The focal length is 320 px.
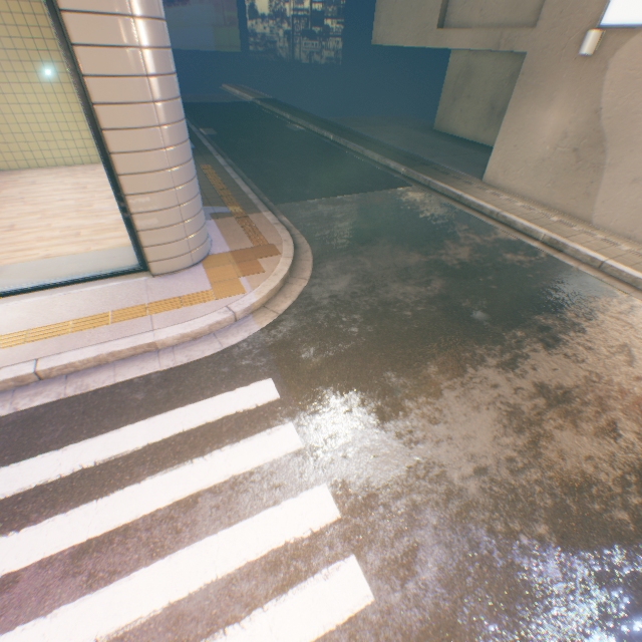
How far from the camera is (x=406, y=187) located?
34.6 ft

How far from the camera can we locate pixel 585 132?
7809 mm

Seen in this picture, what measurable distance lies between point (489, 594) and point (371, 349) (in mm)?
2883

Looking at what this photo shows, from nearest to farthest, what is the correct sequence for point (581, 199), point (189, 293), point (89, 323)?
1. point (89, 323)
2. point (189, 293)
3. point (581, 199)

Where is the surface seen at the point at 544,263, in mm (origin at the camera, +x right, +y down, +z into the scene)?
(4886, -1263, 7027)

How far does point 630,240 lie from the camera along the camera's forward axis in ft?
24.8

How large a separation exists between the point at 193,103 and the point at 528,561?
27.9 metres

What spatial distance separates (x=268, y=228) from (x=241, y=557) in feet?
20.2

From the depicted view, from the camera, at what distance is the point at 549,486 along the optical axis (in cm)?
337

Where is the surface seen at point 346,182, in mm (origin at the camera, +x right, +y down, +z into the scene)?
(852, -4626, 10688)

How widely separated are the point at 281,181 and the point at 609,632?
11204mm

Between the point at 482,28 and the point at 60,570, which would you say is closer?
the point at 60,570

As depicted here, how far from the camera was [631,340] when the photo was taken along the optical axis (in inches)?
204

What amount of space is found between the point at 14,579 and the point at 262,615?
80.9 inches

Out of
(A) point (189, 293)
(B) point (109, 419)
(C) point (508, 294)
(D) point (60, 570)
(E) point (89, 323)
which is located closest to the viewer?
(D) point (60, 570)

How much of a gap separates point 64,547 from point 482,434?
4.30 metres

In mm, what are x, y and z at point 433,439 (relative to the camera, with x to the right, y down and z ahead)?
(1307, 1377, 3719)

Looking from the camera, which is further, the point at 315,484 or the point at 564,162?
the point at 564,162

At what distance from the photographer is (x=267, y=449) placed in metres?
3.54

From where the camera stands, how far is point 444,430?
3.81m

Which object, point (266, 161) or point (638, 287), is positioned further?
point (266, 161)

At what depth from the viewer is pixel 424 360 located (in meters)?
4.66

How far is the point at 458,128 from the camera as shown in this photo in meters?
15.9
